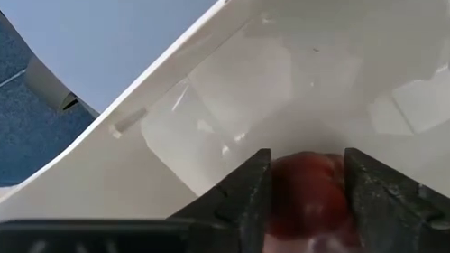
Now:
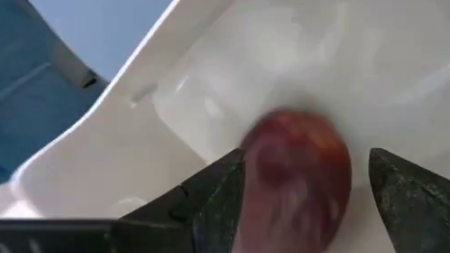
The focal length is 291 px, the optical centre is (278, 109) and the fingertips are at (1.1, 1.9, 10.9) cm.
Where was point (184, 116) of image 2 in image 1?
[175, 143]
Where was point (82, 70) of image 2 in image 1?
[63, 92]
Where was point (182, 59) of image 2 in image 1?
[178, 84]
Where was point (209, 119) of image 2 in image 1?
[203, 148]
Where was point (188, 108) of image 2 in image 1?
[180, 135]
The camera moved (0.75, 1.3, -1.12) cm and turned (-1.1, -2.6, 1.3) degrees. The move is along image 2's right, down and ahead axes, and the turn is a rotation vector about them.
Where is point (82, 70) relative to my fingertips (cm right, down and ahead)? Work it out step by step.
Match in image 1: (63, 92)
Lens distortion: small
Without the rotation = (63, 92) rotated by (1.1, 2.6, -1.3) degrees = (82, 92)
Parallax in y = 92 − 70 = 22 px
Pixels from centre = 92 − 109 = -17 px
Depth = (focal length × move down − pixels from centre × move ahead) / parallax = (291 × 1.3 − (-17) × (-1.12)) / 22 = (378.3 − 19.04) / 22 = 359.26 / 22 = 16.3 cm
Right of the camera = (x − centre x) × depth / focal length = (82 − 278) × 16.3 / 291 = -11.0 cm
Down from the camera = (y − centre y) × depth / focal length = (70 − 109) × 16.3 / 291 = -2.2 cm
From the fingertips = (right, down, depth) − fingertips = (-11.0, -2.2, 16.3) − (1.1, 1.9, 10.9) = (-12.1, -4.1, 5.4) cm
Between the fingers? no
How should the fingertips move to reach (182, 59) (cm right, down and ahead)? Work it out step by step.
Match in image 1: (178, 84)
Lens distortion: small
Without the rotation = (178, 84) rotated by (1.1, 2.6, -1.3) degrees = (192, 81)
Parallax in y = 81 − 59 = 22 px
Pixels from centre = 81 − 109 = -28 px
Depth = (focal length × move down − pixels from centre × move ahead) / parallax = (291 × 1.3 − (-28) × (-1.12)) / 22 = (378.3 − 31.36) / 22 = 346.94 / 22 = 15.8 cm
Right of the camera = (x − centre x) × depth / focal length = (182 − 278) × 15.8 / 291 = -5.2 cm
Down from the camera = (y − centre y) × depth / focal length = (59 − 109) × 15.8 / 291 = -2.7 cm
From the fingertips = (right, down, depth) − fingertips = (-5.2, -2.7, 15.8) − (1.1, 1.9, 10.9) = (-6.3, -4.6, 4.9) cm
Between the fingers? no
